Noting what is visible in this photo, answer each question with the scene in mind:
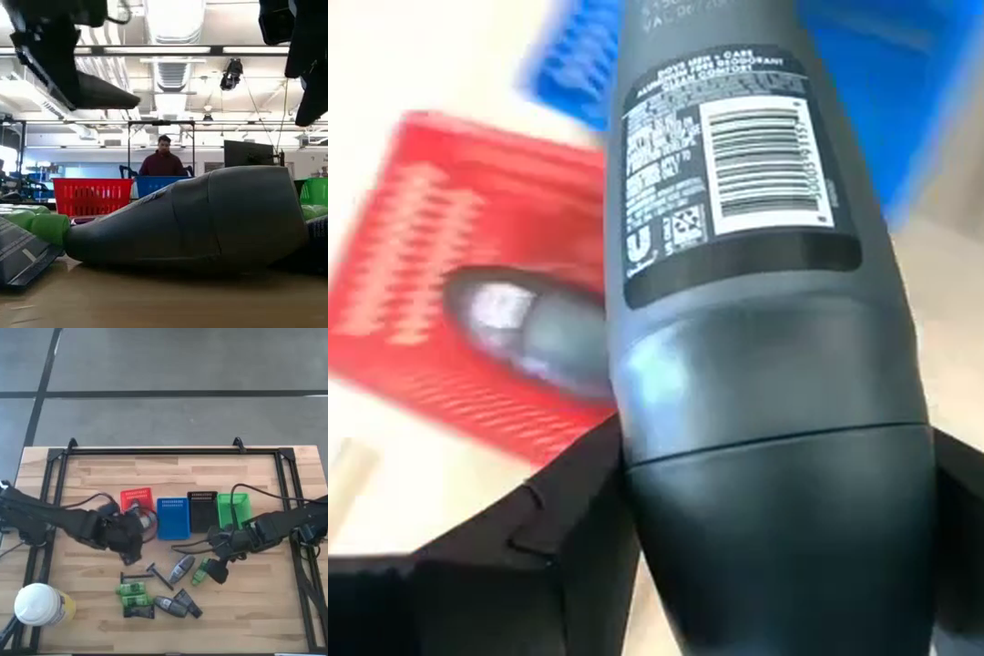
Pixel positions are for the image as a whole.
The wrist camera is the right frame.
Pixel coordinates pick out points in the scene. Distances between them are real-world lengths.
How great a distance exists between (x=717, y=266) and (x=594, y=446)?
0.034 meters

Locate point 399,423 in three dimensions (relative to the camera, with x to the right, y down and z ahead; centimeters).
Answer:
(-12.2, 4.6, 29.4)

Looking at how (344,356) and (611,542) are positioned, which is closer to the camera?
(611,542)

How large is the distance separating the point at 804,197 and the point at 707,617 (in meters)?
0.055

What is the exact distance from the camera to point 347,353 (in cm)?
25.1

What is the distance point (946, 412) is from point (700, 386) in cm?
19.5

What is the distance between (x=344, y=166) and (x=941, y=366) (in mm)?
315

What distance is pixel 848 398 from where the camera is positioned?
70 millimetres

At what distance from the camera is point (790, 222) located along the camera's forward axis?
0.246 ft

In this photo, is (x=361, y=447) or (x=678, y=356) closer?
(x=678, y=356)

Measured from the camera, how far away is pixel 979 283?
0.234 m

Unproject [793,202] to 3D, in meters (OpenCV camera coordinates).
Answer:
(0.018, -0.016, 0.076)

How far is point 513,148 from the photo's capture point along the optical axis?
25.1 cm

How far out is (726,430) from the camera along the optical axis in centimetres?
7.1

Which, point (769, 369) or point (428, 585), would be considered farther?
point (769, 369)

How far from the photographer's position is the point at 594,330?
0.204m

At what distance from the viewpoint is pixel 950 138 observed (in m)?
0.248
